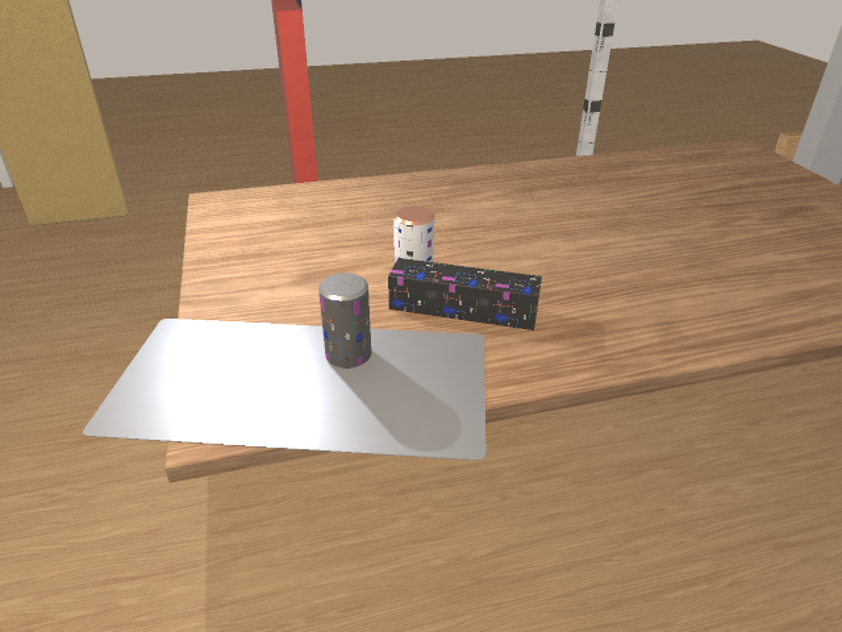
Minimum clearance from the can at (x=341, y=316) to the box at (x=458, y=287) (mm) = 97
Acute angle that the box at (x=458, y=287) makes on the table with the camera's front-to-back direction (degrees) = 77
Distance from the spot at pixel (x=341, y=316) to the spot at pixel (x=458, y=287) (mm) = 208
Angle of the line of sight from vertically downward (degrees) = 55
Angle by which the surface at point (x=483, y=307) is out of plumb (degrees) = 0
